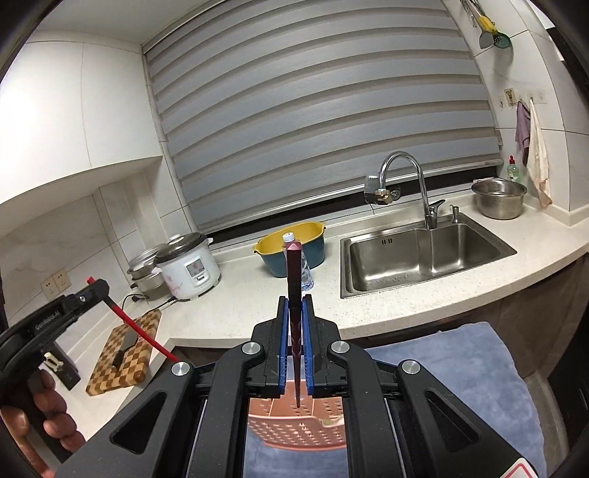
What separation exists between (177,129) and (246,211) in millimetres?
603

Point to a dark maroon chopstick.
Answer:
(295, 294)

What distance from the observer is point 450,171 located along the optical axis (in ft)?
2.76

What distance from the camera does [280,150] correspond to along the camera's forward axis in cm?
95.2

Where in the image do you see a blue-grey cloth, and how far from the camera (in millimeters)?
(460, 368), 304 millimeters

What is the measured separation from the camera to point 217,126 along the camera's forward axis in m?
0.94

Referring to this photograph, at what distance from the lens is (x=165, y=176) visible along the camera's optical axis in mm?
1050

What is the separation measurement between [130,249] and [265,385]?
4.289ft

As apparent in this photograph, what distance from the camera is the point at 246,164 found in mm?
1001

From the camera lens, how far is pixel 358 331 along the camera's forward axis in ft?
1.59

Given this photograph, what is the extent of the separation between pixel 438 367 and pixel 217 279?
864 millimetres

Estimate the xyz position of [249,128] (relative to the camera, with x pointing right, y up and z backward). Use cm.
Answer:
(-21.5, 54.6, -92.8)

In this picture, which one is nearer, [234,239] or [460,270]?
[460,270]

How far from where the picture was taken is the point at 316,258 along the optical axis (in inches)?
31.32

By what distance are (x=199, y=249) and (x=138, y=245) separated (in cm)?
55.8

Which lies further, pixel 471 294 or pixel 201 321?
pixel 201 321

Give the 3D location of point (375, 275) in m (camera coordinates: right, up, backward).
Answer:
(0.339, -0.122, -0.928)

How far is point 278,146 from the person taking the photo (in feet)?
3.10

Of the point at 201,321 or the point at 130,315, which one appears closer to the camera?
the point at 201,321
